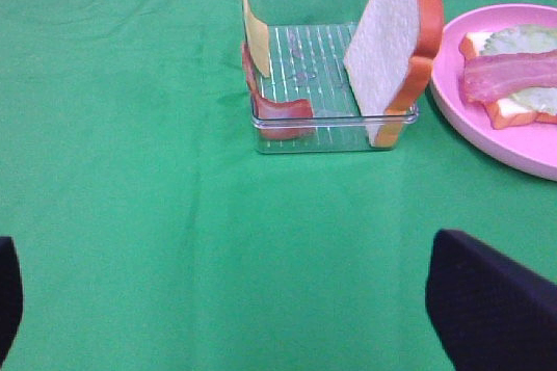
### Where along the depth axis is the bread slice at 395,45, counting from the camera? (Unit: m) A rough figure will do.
roughly 0.40 m

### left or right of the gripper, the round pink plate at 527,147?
right

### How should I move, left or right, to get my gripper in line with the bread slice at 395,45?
right

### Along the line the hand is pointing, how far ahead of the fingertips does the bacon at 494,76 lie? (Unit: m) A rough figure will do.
roughly 0.34 m

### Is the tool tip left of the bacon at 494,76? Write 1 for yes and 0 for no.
1

